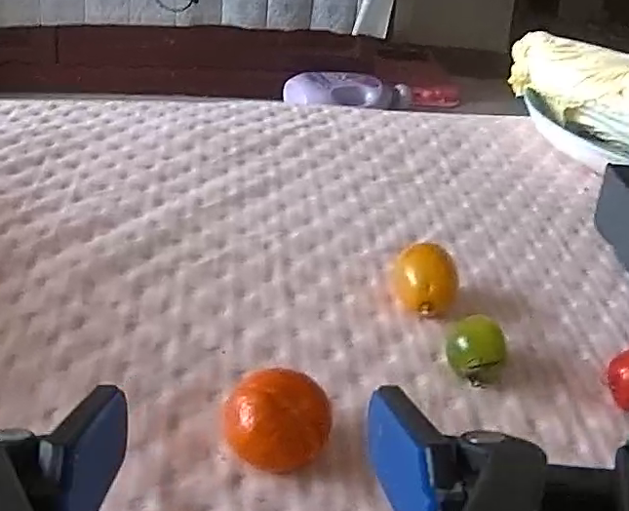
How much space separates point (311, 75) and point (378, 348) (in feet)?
5.02

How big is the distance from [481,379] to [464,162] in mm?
246

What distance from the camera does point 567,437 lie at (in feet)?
0.96

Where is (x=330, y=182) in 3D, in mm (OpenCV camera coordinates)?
(10, -48, 479)

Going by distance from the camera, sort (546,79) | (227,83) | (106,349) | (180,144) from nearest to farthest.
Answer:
(106,349), (180,144), (546,79), (227,83)

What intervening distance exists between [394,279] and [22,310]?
0.18 meters

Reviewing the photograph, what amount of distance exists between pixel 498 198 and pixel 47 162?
0.30 meters

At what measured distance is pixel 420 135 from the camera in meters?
0.56

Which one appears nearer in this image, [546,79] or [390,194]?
[390,194]

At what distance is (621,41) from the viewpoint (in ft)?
9.84

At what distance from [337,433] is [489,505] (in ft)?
0.68

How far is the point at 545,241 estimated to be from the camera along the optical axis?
438mm

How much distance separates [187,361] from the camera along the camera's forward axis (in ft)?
1.03

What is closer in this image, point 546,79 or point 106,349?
point 106,349

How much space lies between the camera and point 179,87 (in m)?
1.81

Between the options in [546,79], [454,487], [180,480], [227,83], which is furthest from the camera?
[227,83]

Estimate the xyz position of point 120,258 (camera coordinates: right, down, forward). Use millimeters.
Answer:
(-102, 2, 374)

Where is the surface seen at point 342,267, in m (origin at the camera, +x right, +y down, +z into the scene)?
(0.015, 0.006, 0.391)

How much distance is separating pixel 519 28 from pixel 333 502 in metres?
2.32

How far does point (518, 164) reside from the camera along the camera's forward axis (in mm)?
534

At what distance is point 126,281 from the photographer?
1.177 feet

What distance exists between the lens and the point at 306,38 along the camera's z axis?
1.79 m
